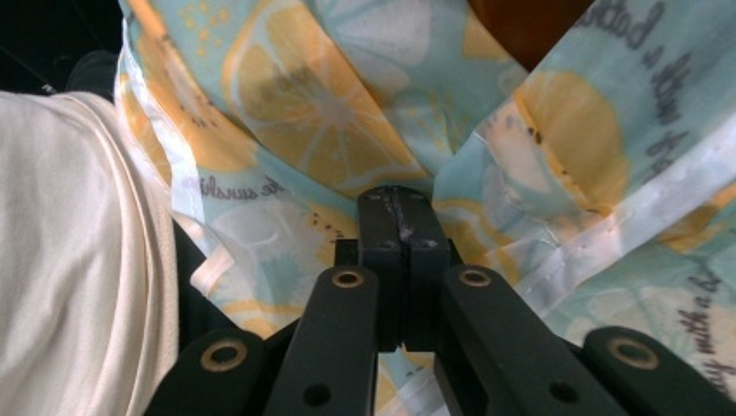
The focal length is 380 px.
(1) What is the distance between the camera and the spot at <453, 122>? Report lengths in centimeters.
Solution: Maybe 11.3 cm.
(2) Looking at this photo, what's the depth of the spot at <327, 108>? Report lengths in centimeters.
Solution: Its depth is about 11.5 cm.
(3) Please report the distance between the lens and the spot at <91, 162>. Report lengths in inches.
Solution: 7.6 in.
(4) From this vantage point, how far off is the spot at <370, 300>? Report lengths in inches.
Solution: It's about 2.7 in away.
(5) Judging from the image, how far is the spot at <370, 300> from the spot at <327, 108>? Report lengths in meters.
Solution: Roughly 0.068 m.
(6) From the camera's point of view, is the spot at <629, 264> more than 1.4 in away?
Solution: Yes
